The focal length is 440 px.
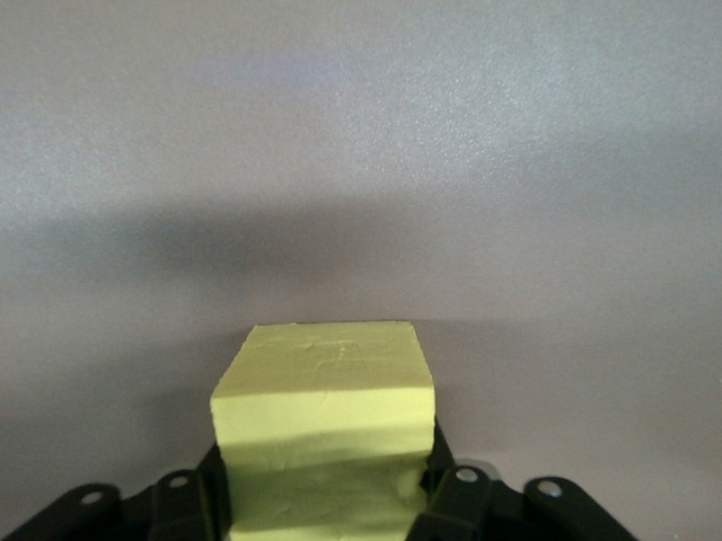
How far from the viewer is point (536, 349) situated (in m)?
0.173

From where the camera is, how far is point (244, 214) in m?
0.161

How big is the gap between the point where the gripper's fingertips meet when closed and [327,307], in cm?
4.7

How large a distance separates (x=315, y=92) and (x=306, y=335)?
0.085 meters

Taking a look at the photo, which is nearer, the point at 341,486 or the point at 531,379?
the point at 341,486

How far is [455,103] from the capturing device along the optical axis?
0.153 metres

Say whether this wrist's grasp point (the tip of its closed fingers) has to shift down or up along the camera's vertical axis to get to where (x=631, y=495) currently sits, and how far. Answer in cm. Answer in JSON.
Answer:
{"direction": "down", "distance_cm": 3.8}

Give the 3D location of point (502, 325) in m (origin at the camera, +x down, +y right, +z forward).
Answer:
(0.021, 0.054, 0.171)

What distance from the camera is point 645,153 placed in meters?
0.157

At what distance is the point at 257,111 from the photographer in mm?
153

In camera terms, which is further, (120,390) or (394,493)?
(120,390)

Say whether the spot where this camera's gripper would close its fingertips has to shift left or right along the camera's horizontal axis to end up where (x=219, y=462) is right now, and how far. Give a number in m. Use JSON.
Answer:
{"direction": "left", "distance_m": 0.030}

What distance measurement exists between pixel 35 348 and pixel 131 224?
0.067 meters

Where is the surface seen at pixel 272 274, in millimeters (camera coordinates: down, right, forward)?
(1, -35, 166)

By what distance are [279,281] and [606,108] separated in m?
0.134

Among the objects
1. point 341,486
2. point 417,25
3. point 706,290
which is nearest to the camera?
point 341,486

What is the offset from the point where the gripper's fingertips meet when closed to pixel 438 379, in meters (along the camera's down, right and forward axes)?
(-0.017, 0.041, 0.012)

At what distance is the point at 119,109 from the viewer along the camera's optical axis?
153mm

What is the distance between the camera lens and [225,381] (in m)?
0.123

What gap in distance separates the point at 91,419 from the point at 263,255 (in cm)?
10.2

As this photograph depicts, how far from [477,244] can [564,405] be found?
0.078m

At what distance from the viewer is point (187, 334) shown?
0.563 feet

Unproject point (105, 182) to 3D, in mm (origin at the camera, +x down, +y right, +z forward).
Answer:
(-33, -95, 159)

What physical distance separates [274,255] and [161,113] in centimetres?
6.4

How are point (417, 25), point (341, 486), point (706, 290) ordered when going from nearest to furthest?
1. point (341, 486)
2. point (417, 25)
3. point (706, 290)

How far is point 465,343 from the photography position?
173mm
